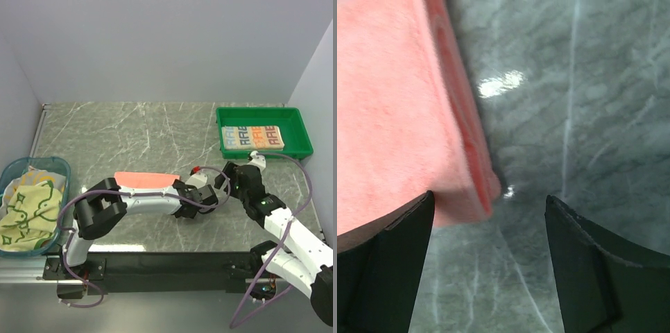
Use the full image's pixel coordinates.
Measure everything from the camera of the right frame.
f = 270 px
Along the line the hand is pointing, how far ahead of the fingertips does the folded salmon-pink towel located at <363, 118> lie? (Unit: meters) 0.036 meters.
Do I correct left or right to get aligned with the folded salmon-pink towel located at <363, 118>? Left.
